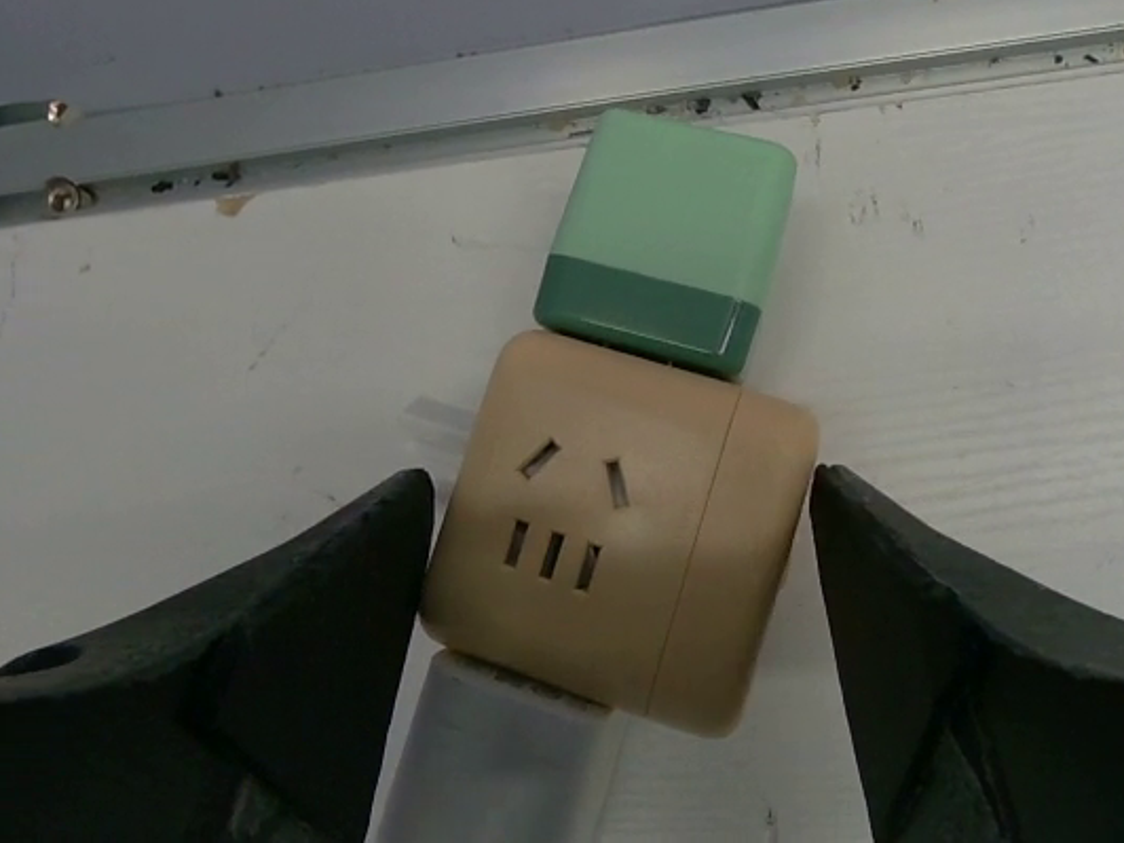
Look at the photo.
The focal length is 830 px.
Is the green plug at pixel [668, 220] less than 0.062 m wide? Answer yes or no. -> yes
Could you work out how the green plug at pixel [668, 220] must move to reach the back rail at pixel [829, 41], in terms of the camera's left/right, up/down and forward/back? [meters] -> right 0.040 m, up 0.055 m, forward 0.061 m
